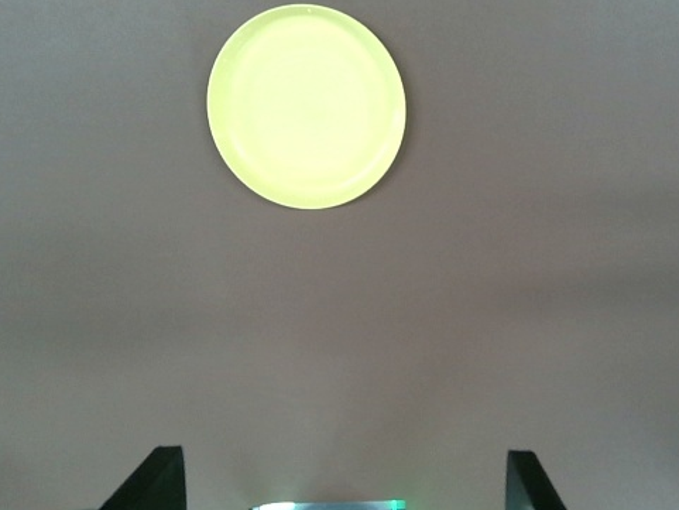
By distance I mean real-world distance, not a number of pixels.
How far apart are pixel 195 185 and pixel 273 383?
0.777 feet

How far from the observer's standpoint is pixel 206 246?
58.5cm

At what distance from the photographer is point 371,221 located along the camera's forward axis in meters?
0.562

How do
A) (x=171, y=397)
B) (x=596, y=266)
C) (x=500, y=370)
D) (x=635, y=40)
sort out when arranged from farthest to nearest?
1. (x=171, y=397)
2. (x=500, y=370)
3. (x=596, y=266)
4. (x=635, y=40)

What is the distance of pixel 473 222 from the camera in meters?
0.553

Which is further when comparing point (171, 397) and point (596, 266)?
point (171, 397)

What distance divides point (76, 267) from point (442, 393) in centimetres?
42.3

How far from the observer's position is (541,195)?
0.538 metres

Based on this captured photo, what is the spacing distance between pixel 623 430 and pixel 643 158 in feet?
1.056

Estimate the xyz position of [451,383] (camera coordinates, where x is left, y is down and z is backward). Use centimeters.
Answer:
(-12.8, 14.7, -61.4)

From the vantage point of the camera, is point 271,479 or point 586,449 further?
point 271,479

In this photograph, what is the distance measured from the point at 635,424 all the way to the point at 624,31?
43.6 cm

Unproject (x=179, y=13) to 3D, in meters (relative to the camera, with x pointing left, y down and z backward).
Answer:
(0.145, -0.220, -0.515)

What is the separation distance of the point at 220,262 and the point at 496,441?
0.381 metres

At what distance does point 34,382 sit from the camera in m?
0.656

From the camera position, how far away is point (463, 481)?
2.152 ft

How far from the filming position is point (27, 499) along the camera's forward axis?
0.714m

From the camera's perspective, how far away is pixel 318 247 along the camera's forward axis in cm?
57.6

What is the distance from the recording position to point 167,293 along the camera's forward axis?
60.6 centimetres

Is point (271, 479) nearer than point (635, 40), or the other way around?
point (635, 40)

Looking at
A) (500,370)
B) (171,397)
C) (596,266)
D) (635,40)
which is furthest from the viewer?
(171,397)

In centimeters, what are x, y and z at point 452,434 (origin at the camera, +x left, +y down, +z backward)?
(-13.4, 21.3, -63.5)

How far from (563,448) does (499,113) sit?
0.403m
